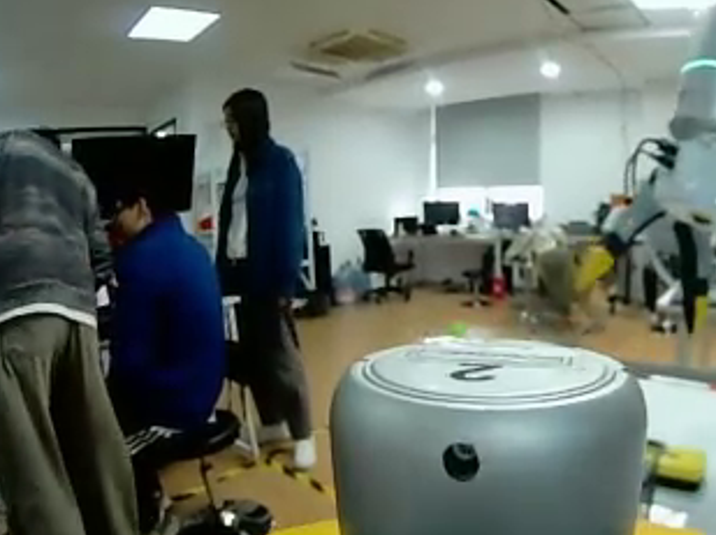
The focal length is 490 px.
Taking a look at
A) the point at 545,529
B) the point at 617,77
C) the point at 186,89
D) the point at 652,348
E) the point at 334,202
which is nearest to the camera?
the point at 545,529

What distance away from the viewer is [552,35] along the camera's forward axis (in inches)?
144.97

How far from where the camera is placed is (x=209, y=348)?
145.1cm

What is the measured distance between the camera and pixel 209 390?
1464mm

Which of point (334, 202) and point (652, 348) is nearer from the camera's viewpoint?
point (652, 348)

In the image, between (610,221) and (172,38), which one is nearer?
(610,221)

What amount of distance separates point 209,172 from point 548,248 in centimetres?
323.3

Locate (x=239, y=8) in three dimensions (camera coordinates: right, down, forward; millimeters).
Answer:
(-995, -1903, 3241)

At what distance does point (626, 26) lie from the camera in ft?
10.632

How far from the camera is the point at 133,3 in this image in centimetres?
288.4

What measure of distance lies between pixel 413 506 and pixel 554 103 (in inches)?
219.60

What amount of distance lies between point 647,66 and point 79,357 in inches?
193.69

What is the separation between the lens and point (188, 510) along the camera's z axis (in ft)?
5.693

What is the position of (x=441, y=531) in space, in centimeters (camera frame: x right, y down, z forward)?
(1.0, 3.6, 6.0)

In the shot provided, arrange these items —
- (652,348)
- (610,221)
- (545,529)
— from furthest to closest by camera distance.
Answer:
(652,348), (610,221), (545,529)

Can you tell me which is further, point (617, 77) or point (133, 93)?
point (133, 93)

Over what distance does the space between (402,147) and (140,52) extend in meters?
3.322

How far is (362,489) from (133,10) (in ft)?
12.825

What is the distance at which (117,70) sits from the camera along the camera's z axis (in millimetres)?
4105

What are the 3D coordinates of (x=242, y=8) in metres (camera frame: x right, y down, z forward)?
(-0.981, -1.910, 3.256)

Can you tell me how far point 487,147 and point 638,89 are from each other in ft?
6.032

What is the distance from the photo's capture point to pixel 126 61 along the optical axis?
155.02 inches

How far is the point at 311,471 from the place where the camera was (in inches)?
78.75
